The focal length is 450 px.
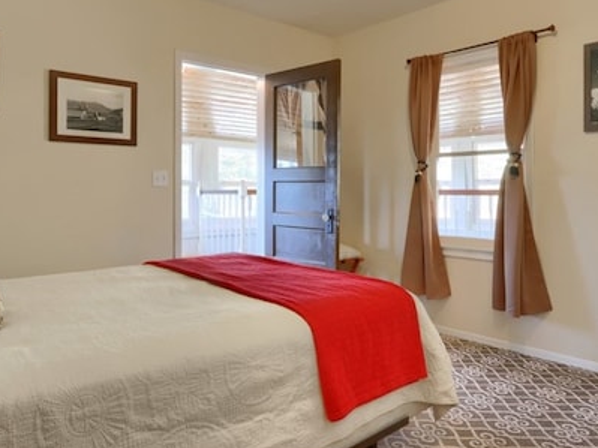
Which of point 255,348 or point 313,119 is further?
point 313,119

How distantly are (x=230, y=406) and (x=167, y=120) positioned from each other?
8.63ft

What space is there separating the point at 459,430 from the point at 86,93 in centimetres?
306

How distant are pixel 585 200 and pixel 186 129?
3917mm

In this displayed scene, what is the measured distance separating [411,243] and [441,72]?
143 centimetres

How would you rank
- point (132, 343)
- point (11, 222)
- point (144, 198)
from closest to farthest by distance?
point (132, 343) → point (11, 222) → point (144, 198)

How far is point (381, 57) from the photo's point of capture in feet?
13.4

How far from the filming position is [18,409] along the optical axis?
110 cm

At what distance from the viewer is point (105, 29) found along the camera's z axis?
10.5ft

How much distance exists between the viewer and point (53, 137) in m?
3.04

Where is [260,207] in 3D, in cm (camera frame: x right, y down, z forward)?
(-37, -17, 440)

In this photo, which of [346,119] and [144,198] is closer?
[144,198]

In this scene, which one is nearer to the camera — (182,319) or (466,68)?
(182,319)

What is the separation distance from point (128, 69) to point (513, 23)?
9.35ft

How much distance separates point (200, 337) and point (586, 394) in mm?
2333

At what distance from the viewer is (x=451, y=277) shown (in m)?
3.68

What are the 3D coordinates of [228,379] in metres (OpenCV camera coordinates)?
(-0.21, 0.46, 1.41)

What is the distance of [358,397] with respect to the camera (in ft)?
5.56

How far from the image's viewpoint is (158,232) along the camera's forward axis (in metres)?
3.55

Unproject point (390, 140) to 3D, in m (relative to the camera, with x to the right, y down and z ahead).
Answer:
(0.83, -0.77, 4.05)

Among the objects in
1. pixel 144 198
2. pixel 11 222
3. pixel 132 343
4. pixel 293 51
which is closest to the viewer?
pixel 132 343

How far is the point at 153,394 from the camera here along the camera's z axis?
128 centimetres

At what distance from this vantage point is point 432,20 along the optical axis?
3.65 meters
